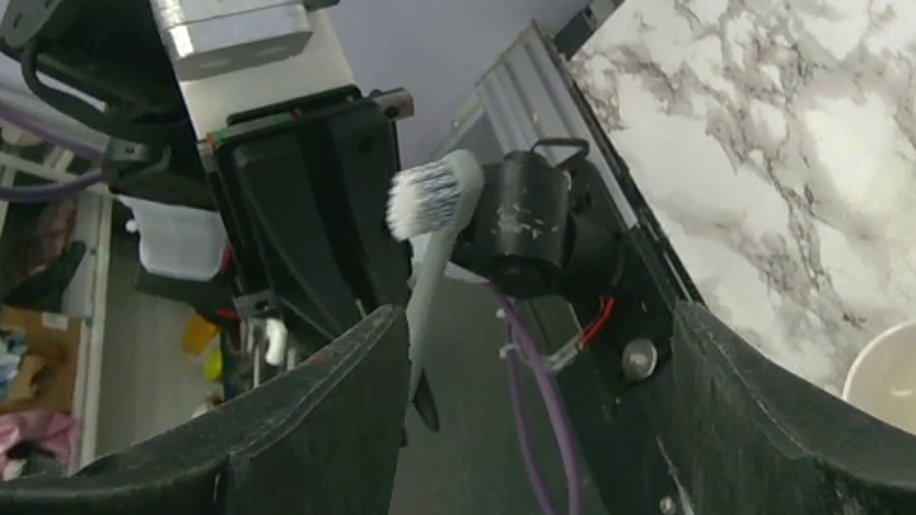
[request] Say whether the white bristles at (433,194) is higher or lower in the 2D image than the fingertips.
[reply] higher
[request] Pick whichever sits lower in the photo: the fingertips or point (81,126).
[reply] the fingertips
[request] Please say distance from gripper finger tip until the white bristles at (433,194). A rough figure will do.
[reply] 33 mm
